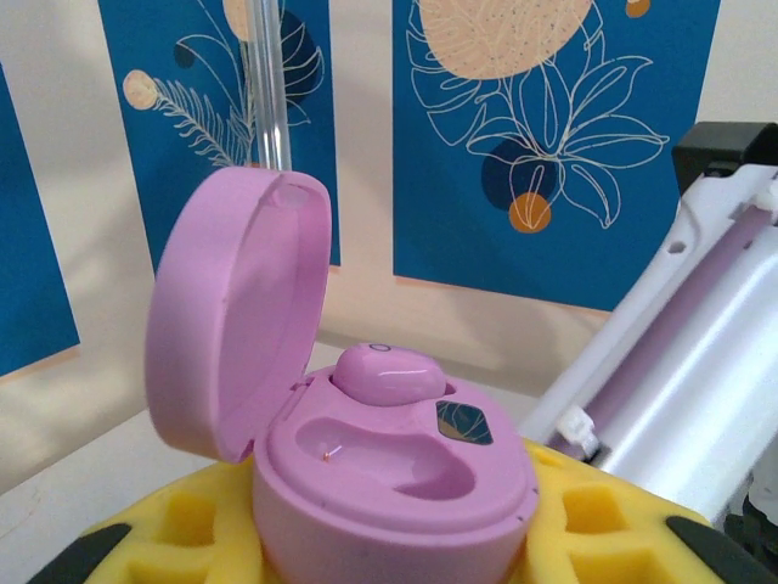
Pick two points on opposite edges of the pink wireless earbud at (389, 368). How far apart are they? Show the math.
True span: about 1.1 cm
Opposite edges: (389, 346), (389, 405)
Span in the image = 405 - 346 = 59 px
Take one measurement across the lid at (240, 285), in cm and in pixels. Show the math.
True span: about 3.8 cm
Opposite edges: (203, 456), (266, 169)
Span in the image = sqrt((266 - 203)^2 + (456 - 169)^2) = 294 px
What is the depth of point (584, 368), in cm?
14.9
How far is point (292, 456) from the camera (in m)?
0.062
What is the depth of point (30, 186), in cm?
54.4
